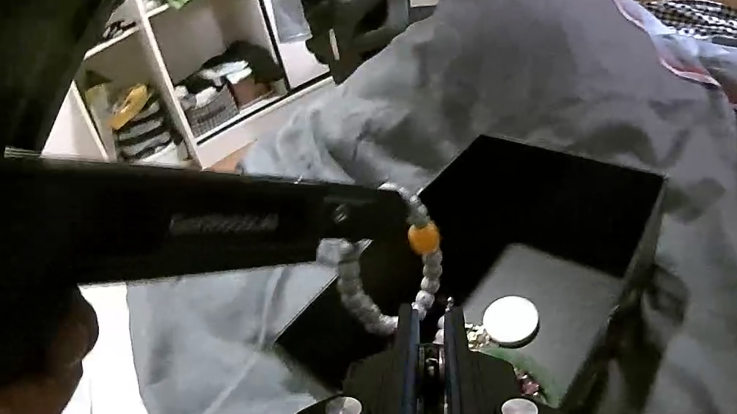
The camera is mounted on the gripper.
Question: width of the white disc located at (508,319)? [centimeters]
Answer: 3.0 cm

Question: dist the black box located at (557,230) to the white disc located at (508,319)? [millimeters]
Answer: 64 mm

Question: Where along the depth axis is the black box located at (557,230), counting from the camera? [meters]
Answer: 0.265 m

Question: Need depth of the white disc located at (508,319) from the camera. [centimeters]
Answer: 23.8 cm

